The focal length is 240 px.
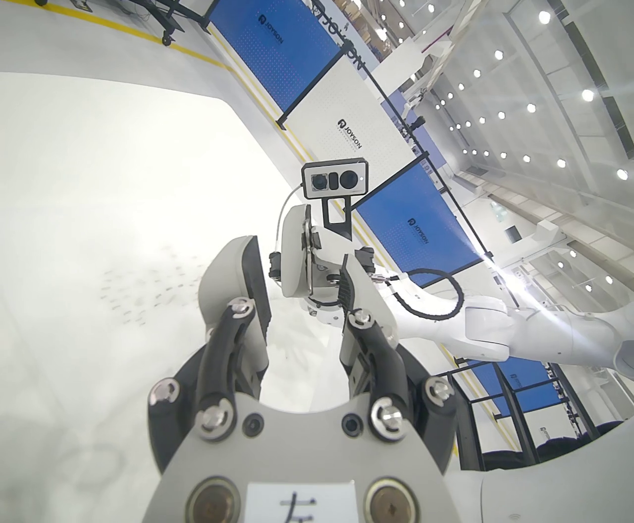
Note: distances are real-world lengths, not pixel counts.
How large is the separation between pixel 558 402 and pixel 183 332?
245.13 inches

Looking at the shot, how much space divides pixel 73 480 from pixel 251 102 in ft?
10.80

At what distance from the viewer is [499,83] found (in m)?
4.32

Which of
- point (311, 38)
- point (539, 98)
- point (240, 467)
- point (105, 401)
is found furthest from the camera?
point (539, 98)

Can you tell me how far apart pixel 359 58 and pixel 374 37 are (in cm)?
328.8

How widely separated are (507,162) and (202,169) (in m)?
7.25

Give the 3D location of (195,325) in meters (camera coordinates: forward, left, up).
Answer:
(0.282, 0.135, -0.076)

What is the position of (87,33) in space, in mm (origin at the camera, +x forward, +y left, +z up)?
(1239, 1343, 1392)

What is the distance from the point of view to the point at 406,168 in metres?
2.86

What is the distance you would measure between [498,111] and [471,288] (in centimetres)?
408.8

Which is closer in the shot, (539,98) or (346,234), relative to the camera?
(346,234)

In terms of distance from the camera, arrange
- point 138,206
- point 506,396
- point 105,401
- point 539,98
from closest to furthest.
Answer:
point 105,401 → point 138,206 → point 506,396 → point 539,98

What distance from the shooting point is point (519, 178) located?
5.29 metres

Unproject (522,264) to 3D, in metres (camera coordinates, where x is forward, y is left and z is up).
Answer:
(4.808, -4.553, -0.049)

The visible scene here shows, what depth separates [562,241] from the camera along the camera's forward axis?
438.1cm

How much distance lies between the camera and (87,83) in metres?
0.31

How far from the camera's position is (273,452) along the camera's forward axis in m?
0.05

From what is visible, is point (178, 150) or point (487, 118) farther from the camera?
point (487, 118)

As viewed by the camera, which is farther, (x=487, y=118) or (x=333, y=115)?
(x=487, y=118)

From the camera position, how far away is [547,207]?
490.3cm

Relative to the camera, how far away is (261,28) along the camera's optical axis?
8.584 feet

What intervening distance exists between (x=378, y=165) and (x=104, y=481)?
129.06 inches

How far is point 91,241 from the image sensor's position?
0.23 meters
